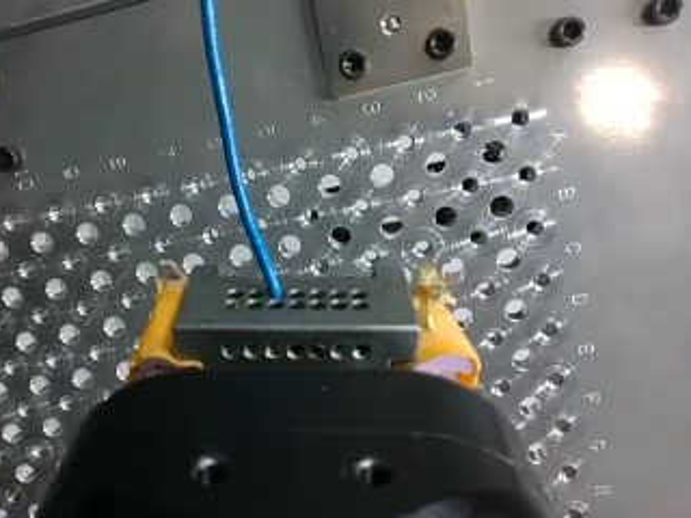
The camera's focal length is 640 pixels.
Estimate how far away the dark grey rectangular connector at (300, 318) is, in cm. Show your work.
Physical span ≈ 4.2 cm
Opposite edges: (178, 317), (415, 320)
Span in the image = sqrt((415 - 178)^2 + (320 - 317)^2) = 237 px
Distance from the camera = focal length * physical span / span in the image = 640 * 4.2 / 237 = 11.3 cm
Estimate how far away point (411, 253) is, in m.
0.247
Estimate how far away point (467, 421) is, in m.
0.080
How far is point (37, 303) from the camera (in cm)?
27.3
